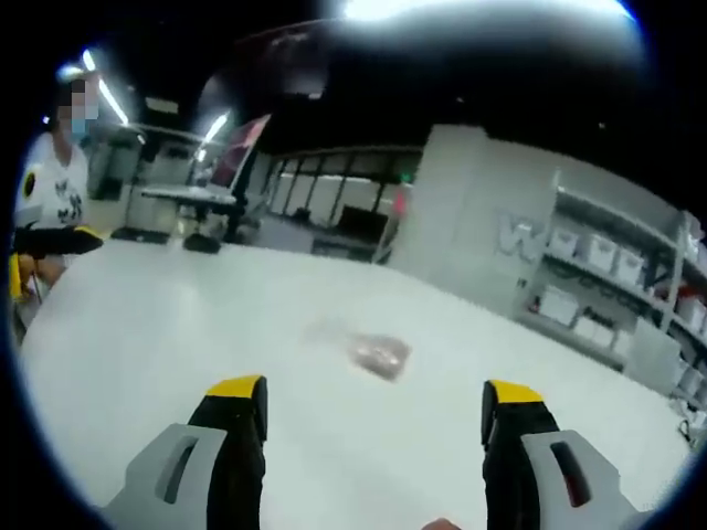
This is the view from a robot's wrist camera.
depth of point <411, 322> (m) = 0.5
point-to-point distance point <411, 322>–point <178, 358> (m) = 0.4
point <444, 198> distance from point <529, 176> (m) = 1.2
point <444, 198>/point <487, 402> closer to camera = point <487, 402>
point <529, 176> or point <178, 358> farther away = point <529, 176>
